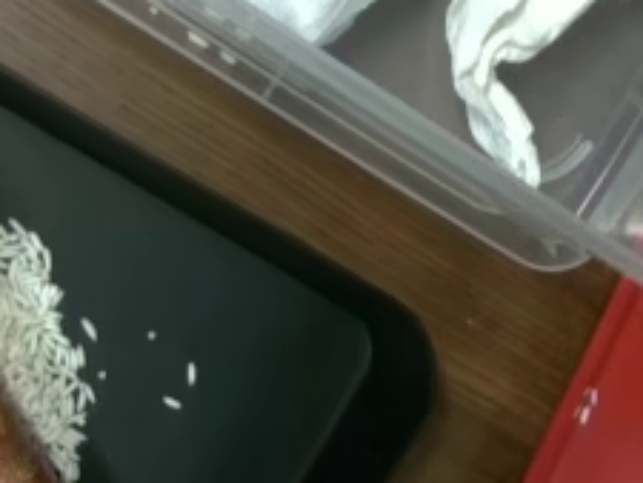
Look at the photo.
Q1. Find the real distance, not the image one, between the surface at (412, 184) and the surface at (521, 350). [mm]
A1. 68 mm

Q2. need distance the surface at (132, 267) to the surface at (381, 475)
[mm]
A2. 102 mm

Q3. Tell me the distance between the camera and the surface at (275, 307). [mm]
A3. 293 mm

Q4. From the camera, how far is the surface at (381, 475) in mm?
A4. 300 mm

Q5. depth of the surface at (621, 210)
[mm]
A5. 298 mm

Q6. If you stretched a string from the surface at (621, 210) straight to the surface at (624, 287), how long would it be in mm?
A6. 28 mm

